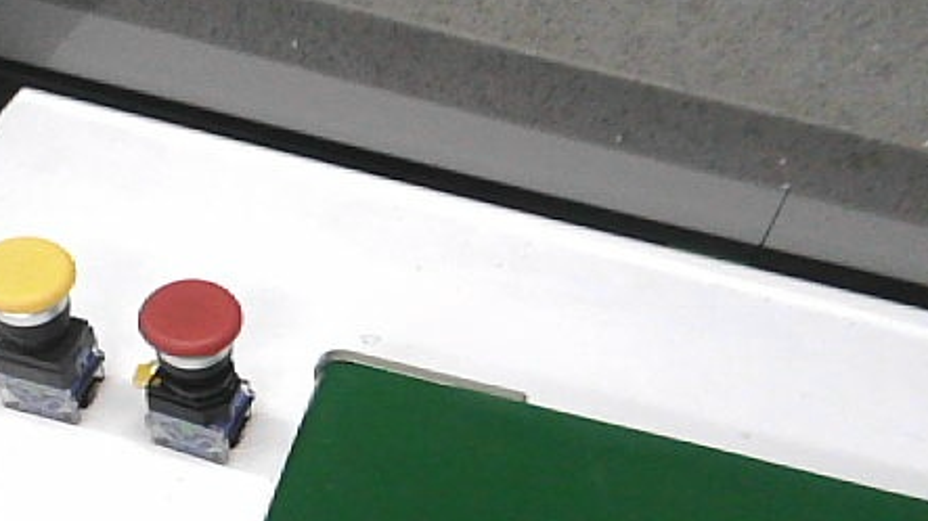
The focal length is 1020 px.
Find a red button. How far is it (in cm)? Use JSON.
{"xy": [191, 319], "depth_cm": 38.8}
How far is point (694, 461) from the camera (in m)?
0.382
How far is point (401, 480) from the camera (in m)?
0.361
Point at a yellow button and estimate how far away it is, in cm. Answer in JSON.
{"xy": [24, 273], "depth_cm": 39.1}
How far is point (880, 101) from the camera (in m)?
0.492
